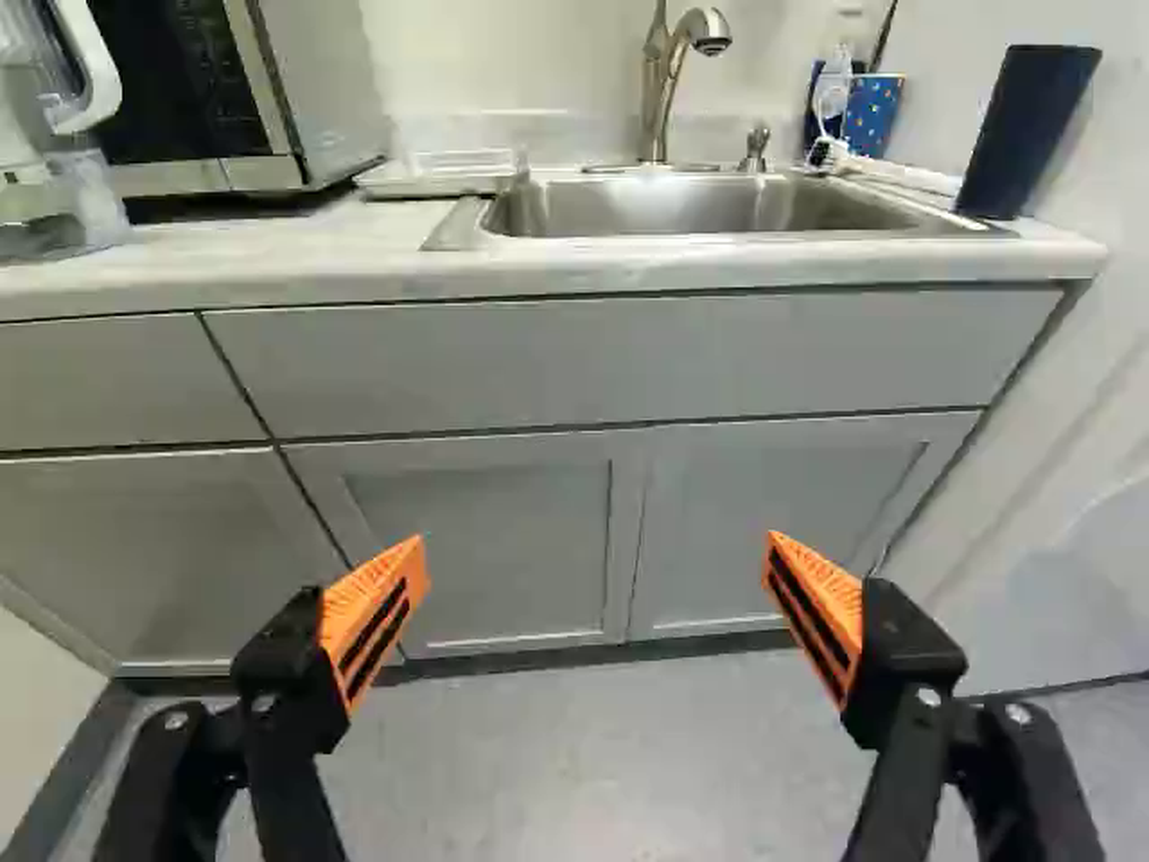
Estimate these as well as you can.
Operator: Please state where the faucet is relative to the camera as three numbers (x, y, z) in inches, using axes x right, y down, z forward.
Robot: (5.7, -21.1, 21.1)
